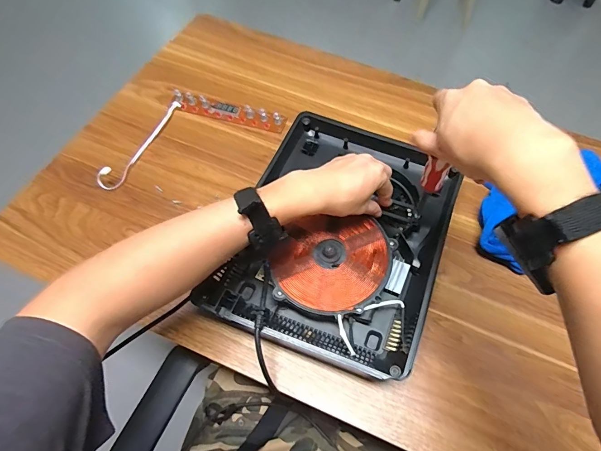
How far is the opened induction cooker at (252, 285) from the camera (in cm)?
50.3
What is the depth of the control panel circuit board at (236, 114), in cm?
62.2
